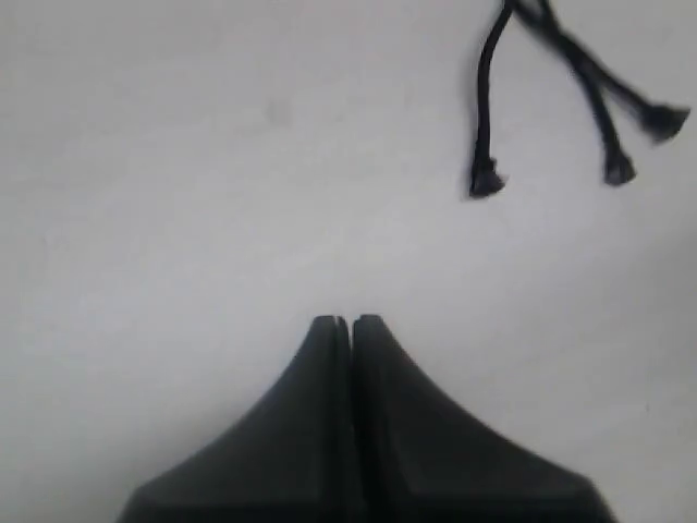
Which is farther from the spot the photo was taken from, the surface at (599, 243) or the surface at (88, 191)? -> My answer is the surface at (599, 243).
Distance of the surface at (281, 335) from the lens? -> 11.3 inches or so.
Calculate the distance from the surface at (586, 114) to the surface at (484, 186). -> Around 3.8 inches, point to point.
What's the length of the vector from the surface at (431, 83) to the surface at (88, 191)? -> About 8.2 inches.
